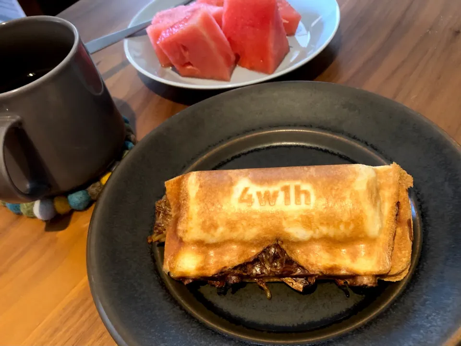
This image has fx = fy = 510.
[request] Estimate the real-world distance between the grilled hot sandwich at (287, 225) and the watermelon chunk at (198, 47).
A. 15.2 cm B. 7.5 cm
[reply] A. 15.2 cm
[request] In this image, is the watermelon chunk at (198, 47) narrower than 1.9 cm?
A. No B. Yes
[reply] A. No
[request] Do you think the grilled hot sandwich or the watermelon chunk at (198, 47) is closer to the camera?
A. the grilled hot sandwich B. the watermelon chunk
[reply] A. the grilled hot sandwich
